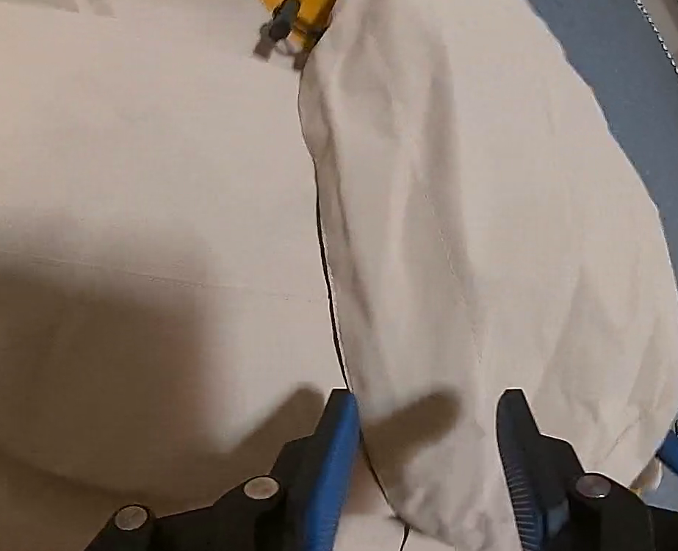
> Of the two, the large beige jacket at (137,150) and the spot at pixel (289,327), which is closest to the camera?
large beige jacket at (137,150)
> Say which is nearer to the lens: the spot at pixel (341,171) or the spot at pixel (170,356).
spot at pixel (170,356)
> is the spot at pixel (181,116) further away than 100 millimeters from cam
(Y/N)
Y
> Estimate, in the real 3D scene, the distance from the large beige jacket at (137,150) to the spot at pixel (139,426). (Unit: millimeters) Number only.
86
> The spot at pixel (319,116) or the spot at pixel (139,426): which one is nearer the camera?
spot at pixel (139,426)
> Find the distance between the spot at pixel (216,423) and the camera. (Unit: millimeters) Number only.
141
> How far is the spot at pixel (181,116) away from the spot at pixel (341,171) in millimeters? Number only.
63
